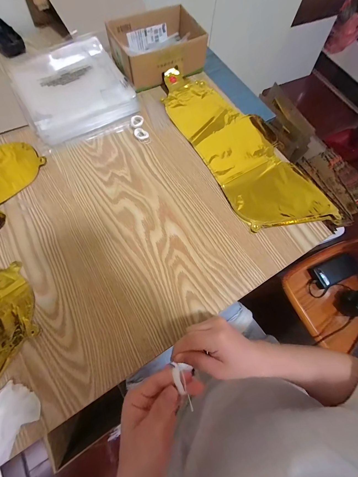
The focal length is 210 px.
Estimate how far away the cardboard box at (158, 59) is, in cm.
46.4
